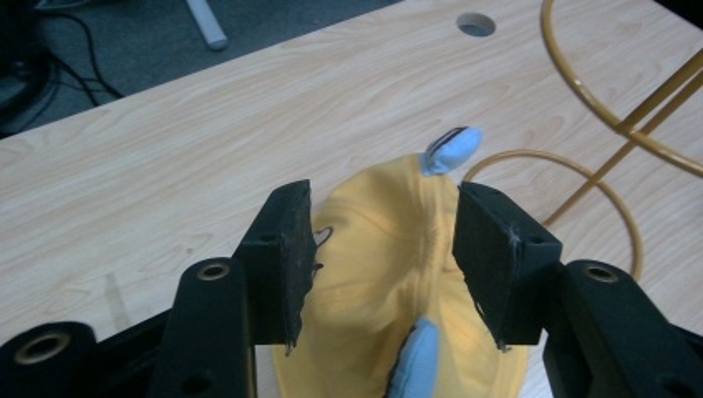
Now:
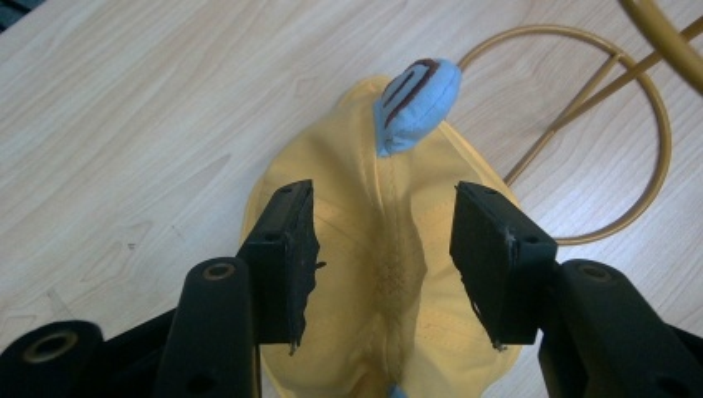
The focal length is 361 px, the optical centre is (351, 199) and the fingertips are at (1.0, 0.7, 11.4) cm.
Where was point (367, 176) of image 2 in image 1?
[414, 187]
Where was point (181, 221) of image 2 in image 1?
[236, 239]
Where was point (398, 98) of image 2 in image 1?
[440, 141]
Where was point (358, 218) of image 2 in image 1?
[400, 220]
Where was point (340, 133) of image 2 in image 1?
[395, 166]
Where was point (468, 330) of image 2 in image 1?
[473, 333]
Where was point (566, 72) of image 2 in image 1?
[556, 186]
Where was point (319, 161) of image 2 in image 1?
[374, 186]
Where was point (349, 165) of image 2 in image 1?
[400, 181]
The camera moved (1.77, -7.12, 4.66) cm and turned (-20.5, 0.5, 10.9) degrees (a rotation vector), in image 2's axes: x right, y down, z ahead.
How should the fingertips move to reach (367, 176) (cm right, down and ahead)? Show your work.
Match in image 1: (414, 187)
Lens distortion: small
Corrected for the turn = (414, 187) rotated by (20.5, -0.5, -10.9) degrees = (399, 38)
Disparity in y = 38 − 176 = -138 px
Pixels from centre = 38 − 199 = -161 px
Depth = (focal length × move down − pixels from centre × move ahead) / disparity = (361 × (-7.12) − (-161) × 4.66) / (-138) = (-2570.32 − (-750.26)) / (-138) = -1820.06 / (-138) = 13.2 cm
Right of the camera = (x − centre x) × depth / focal length = (367 − 351) × 13.2 / 361 = 0.6 cm
Down from the camera = (y − centre y) × depth / focal length = (176 − 199) × 13.2 / 361 = -0.8 cm
From the fingertips = (right, down, depth) − fingertips = (0.6, -0.8, 13.2) − (1.0, 0.7, 11.4) = (-0.4, -1.5, 1.8) cm
If I closed now, would that point be between the fingertips? no
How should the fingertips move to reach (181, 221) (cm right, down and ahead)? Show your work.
Match in image 1: (236, 239)
Lens distortion: small
Corrected for the turn = (236, 239) rotated by (20.5, -0.5, -10.9) degrees = (228, 131)
Disparity in y = 131 − 221 = -90 px
Pixels from centre = 131 − 199 = -68 px
Depth = (focal length × move down − pixels from centre × move ahead) / disparity = (361 × (-7.12) − (-68) × 4.66) / (-90) = (-2570.32 − (-316.88)) / (-90) = -2253.44 / (-90) = 25.0 cm
Right of the camera = (x − centre x) × depth / focal length = (181 − 351) × 25.0 / 361 = -11.8 cm
Down from the camera = (y − centre y) × depth / focal length = (221 − 199) × 25.0 / 361 = 1.5 cm
From the fingertips = (right, down, depth) − fingertips = (-11.8, 1.5, 25.0) − (1.0, 0.7, 11.4) = (-12.8, 0.8, 13.6) cm
If I closed now, would that point be between the fingertips? no
